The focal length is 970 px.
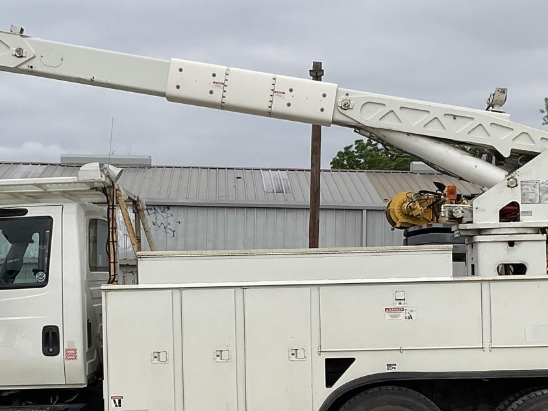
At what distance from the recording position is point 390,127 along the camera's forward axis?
28.0 ft

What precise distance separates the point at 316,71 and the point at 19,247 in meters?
15.7

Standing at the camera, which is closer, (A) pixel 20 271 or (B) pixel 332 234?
(A) pixel 20 271

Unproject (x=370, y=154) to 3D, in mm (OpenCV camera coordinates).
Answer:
(4930, -2581, 50179)

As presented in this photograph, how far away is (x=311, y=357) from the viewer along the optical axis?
299 inches

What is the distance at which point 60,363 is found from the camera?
310 inches

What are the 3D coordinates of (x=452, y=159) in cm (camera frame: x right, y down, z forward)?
(155, -39, 853)

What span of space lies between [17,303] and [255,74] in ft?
9.10

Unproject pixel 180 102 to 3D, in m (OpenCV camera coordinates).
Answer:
(-0.81, -0.88, 8.54)

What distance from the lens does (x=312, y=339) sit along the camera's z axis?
7612 millimetres

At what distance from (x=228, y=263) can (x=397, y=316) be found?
144 cm

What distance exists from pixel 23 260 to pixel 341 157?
4558cm

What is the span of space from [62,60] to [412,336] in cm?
379

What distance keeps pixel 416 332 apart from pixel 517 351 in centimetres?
80

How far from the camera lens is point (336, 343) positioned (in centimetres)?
759

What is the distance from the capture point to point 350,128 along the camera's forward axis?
335 inches

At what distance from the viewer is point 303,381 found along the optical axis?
24.9ft

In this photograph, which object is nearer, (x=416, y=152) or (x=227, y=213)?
(x=416, y=152)

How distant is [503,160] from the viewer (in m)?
8.65

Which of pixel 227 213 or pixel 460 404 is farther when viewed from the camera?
pixel 227 213

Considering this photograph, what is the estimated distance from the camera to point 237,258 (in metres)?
7.96
